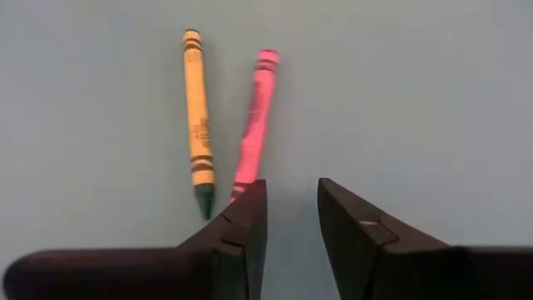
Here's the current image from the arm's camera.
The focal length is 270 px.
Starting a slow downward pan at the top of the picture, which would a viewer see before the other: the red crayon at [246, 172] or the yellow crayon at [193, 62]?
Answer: the yellow crayon
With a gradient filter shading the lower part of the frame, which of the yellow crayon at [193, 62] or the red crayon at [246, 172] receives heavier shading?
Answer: the red crayon
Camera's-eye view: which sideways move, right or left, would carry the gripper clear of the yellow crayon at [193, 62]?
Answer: right
